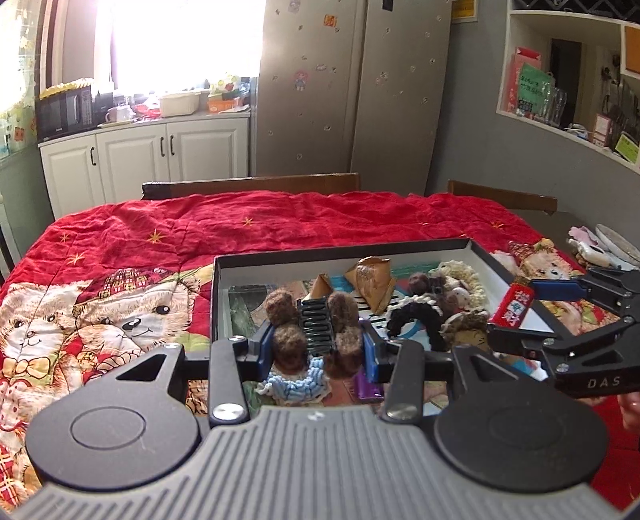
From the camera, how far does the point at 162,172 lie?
4.826 ft

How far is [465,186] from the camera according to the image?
2.325 ft

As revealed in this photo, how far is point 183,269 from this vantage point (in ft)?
1.06

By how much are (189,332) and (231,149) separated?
1468 millimetres

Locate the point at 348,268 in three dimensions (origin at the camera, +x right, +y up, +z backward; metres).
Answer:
(0.034, -0.015, -0.322)

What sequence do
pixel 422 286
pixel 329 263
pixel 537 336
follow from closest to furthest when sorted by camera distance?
pixel 537 336 → pixel 422 286 → pixel 329 263

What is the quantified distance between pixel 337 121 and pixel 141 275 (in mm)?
1159

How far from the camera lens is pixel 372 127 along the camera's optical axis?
128.9cm

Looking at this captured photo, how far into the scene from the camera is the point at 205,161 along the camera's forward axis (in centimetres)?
150.9

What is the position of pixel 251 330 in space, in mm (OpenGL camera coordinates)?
(-57, -66, -247)

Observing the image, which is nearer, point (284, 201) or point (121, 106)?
point (284, 201)

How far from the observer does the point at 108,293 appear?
266mm

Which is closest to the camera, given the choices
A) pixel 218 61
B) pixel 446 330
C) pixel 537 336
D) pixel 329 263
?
pixel 537 336

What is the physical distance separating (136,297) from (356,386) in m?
0.23

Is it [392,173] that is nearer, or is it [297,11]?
[297,11]

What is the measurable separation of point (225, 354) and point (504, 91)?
1.44 metres

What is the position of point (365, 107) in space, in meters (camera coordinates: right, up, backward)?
(0.220, 0.669, -1.229)

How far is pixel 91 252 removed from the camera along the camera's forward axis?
0.32 m

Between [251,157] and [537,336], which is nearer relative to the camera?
[537,336]

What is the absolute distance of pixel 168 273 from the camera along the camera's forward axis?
0.31 metres

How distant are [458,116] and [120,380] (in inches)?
63.74

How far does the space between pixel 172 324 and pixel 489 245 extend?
45.3 cm

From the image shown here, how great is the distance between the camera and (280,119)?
117.6cm
